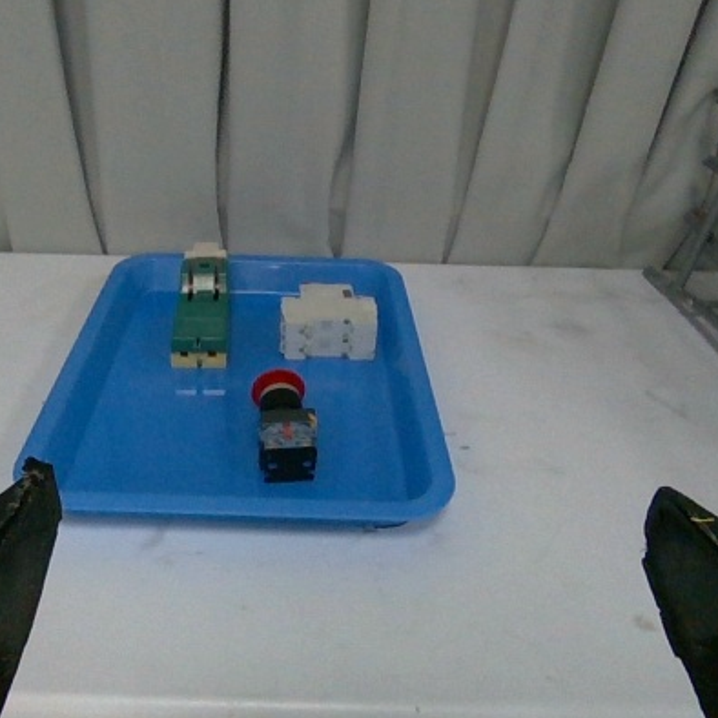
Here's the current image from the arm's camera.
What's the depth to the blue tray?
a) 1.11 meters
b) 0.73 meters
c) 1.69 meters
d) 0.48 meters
d)
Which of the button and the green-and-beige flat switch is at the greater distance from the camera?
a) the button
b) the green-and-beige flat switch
b)
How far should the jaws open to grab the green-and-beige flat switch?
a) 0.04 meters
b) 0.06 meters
a)
